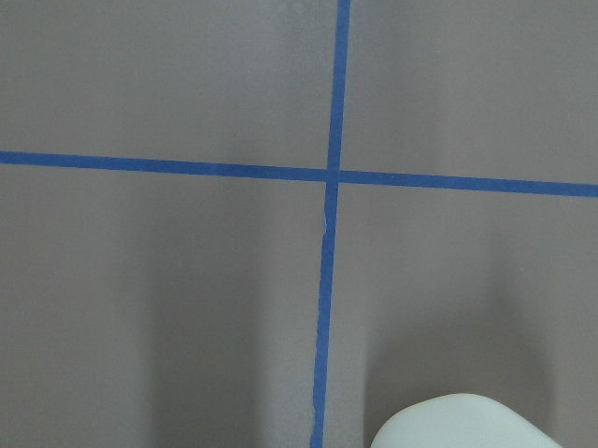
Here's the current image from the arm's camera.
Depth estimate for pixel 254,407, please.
34.3 centimetres
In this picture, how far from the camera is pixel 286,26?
34.6 centimetres
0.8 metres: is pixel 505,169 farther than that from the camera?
Nope
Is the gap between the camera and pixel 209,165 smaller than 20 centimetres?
Nope
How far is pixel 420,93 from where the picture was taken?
34.4 centimetres
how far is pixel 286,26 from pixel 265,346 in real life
25.7 centimetres
